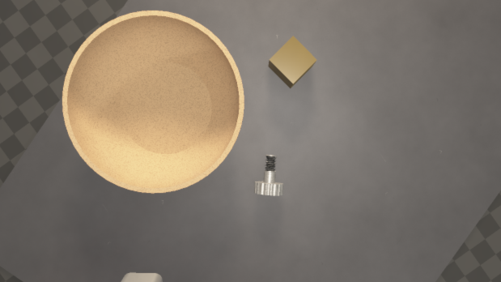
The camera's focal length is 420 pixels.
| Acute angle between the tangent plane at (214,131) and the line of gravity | 50° |
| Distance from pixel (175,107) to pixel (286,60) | 5 inches |
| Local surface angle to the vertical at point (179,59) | 55° |
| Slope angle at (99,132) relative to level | 52° |
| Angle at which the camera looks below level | 89° |
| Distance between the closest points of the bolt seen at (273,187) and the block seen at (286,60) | 3 inches |
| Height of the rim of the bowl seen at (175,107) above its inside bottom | 2 inches |
